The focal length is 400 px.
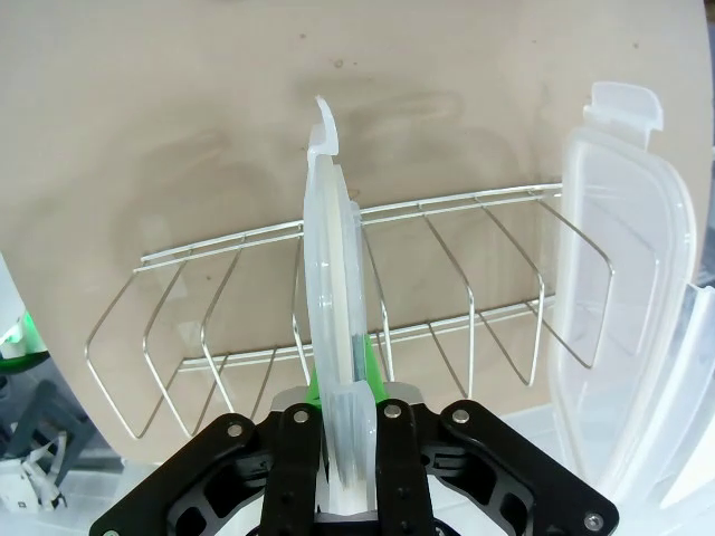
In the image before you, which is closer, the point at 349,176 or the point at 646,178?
the point at 646,178

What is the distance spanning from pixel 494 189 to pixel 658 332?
0.15 metres

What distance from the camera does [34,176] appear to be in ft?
0.71

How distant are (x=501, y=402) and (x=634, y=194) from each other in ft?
0.79

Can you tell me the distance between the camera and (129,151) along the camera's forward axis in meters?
0.22

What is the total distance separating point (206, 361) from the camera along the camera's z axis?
0.943 feet

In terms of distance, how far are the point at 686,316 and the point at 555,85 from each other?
17.7 cm

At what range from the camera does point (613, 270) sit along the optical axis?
6.61 inches

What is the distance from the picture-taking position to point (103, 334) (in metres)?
0.27

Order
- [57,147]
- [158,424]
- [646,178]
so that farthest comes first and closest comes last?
[158,424]
[57,147]
[646,178]

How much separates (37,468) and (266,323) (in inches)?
61.42

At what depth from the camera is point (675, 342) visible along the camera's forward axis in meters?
0.11

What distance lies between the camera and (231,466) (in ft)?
0.30

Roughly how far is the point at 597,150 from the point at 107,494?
206.1 cm

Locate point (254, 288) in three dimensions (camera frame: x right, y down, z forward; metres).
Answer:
(-0.069, 0.010, 0.265)

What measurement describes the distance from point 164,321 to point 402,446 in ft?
0.77

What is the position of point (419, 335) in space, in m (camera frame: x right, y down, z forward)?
(0.045, 0.044, 0.289)

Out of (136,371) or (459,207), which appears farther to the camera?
(136,371)

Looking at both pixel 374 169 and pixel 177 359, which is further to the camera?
pixel 177 359

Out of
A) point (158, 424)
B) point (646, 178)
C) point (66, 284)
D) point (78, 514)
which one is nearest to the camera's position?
point (646, 178)

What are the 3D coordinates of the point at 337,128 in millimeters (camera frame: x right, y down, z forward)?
(-11, -84, 224)

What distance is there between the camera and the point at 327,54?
20.5cm

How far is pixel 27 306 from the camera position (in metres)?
0.26
